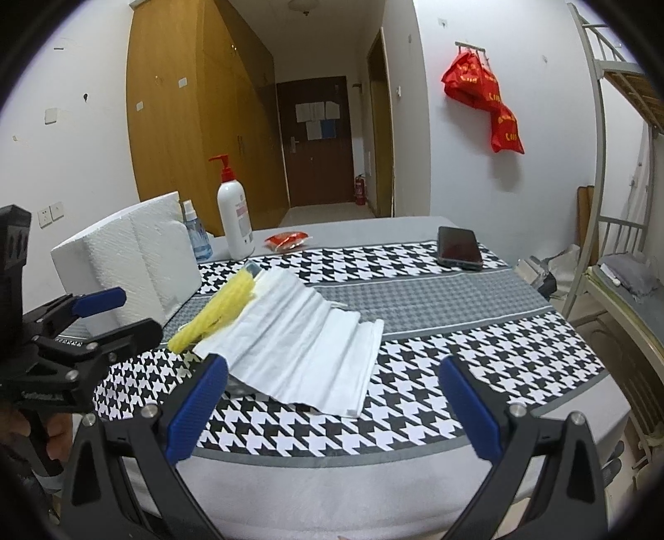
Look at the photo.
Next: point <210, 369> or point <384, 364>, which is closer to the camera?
point <210, 369>

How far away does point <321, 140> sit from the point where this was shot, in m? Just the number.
3.4

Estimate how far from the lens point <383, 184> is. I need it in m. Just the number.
2.7

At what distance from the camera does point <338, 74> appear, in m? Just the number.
2.8

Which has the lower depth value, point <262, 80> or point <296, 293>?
point <296, 293>

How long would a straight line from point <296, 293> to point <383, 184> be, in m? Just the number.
2.7

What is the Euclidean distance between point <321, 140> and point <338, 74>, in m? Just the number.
1.1

